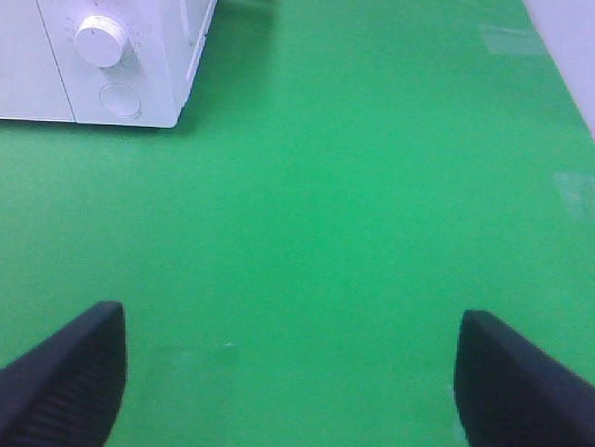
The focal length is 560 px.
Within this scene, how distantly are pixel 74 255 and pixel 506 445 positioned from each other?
0.395 m

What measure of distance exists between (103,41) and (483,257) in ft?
1.114

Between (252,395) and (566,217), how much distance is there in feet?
0.995

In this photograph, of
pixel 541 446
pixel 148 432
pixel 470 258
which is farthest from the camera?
pixel 470 258

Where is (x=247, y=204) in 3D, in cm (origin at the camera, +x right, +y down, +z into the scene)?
(-4.2, -1.6, 47.5)

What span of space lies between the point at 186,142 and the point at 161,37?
0.105 m

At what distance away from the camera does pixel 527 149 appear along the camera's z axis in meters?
0.537

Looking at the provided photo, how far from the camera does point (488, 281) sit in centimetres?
43.8

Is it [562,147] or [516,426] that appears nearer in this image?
[516,426]

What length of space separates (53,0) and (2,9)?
0.142 feet

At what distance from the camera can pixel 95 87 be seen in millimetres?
479

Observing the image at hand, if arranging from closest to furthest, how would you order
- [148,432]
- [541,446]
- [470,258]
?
[541,446] → [148,432] → [470,258]

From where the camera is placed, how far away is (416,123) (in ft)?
1.816

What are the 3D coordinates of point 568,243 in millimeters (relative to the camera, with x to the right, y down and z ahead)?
(221, 16, 465)

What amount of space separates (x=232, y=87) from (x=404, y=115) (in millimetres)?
178

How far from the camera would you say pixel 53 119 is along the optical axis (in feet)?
1.667

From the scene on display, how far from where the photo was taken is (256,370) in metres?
0.382

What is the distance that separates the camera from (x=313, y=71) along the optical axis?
0.601 m

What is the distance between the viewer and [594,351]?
40.4 cm

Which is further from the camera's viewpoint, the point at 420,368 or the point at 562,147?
the point at 562,147

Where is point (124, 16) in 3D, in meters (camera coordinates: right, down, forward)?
(-0.131, -0.158, 0.428)

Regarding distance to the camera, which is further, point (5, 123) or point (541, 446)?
point (5, 123)

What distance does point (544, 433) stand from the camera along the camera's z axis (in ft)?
0.275
